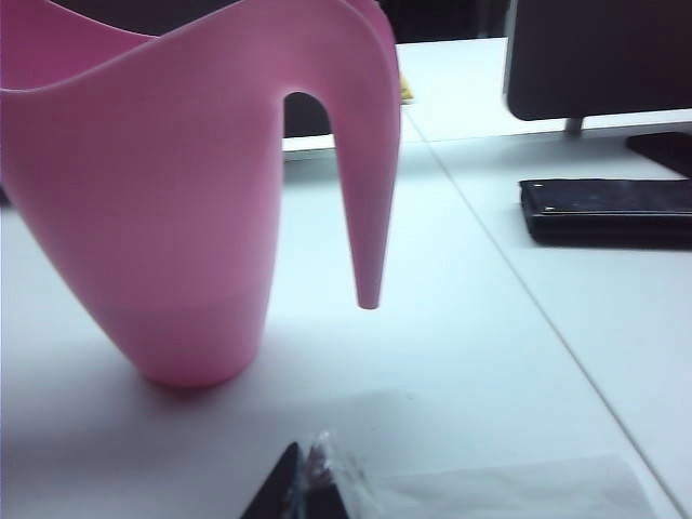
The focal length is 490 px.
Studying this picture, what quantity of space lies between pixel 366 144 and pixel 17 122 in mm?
128

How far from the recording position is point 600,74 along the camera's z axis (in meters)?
0.611

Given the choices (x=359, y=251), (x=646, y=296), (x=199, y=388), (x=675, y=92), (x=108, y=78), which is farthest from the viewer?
(x=675, y=92)

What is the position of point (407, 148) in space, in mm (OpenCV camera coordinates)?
(72, -144, 648)

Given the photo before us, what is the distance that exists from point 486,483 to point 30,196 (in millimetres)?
239

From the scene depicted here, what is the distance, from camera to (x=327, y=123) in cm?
61.0

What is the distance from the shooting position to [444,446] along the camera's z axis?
0.851ft

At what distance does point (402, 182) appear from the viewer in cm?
55.5

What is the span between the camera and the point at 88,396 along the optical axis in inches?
11.86

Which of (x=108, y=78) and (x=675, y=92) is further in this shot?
(x=675, y=92)

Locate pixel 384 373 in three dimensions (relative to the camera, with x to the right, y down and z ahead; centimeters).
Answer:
(2.0, 7.2, 30.5)

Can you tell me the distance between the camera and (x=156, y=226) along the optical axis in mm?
208

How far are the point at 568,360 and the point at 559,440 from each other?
6.4 centimetres

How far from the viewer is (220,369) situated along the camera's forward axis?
11.58 inches

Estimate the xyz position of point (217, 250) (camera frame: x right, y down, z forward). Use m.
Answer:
(-0.063, -0.004, 0.231)

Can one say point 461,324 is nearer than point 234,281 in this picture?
No

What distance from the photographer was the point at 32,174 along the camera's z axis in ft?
0.621

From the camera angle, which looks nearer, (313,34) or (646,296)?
(313,34)

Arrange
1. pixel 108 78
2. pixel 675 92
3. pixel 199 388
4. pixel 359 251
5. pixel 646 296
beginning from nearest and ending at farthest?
1. pixel 108 78
2. pixel 359 251
3. pixel 199 388
4. pixel 646 296
5. pixel 675 92

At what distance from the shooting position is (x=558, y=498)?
9.11 inches

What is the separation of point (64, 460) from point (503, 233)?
0.367 m

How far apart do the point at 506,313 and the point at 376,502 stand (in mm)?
171

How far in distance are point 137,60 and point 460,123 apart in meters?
0.617
